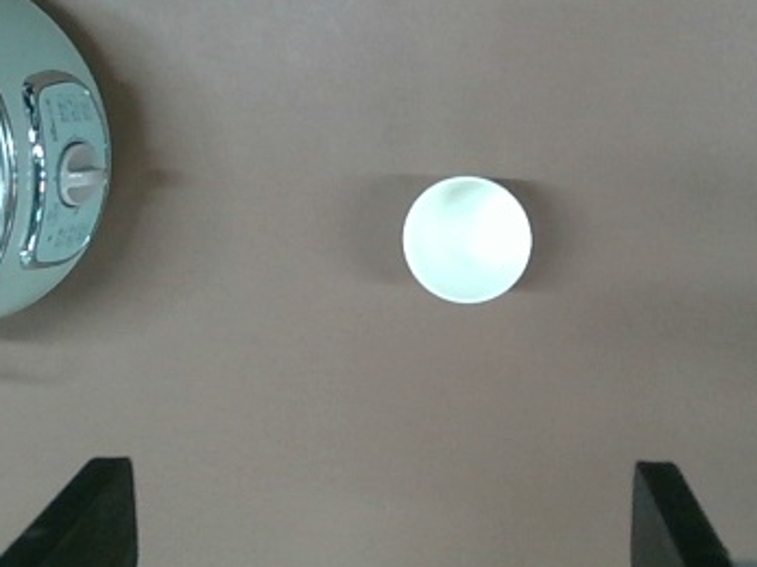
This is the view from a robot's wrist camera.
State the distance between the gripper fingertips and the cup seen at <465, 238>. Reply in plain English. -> That's about 34.9 cm.
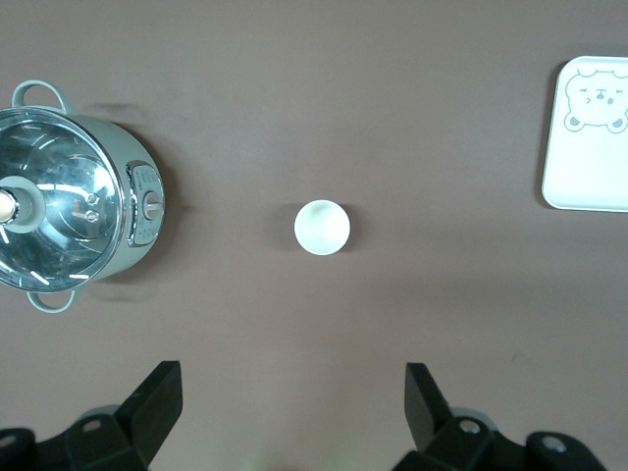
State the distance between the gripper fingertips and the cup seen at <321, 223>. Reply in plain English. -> That's about 37.9 cm.
